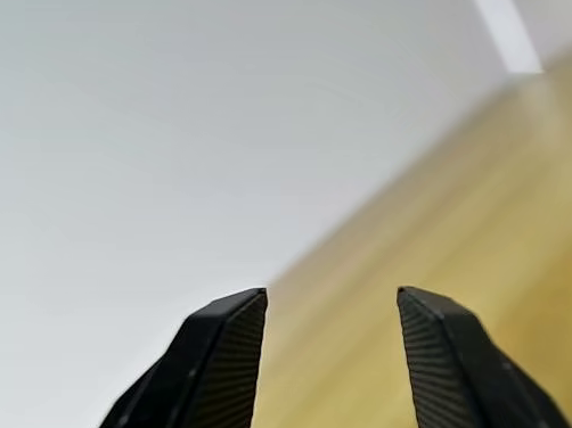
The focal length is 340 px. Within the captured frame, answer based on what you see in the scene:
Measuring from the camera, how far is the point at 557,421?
4.8cm

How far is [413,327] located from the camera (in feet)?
0.26

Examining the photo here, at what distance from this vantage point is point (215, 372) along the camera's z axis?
64 millimetres

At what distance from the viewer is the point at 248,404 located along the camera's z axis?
7.9 cm

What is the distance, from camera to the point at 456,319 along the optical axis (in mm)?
66

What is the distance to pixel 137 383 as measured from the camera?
6.1 centimetres

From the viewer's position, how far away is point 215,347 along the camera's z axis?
65 mm

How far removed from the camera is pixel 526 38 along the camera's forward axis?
0.75 metres

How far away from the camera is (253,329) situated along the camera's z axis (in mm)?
86
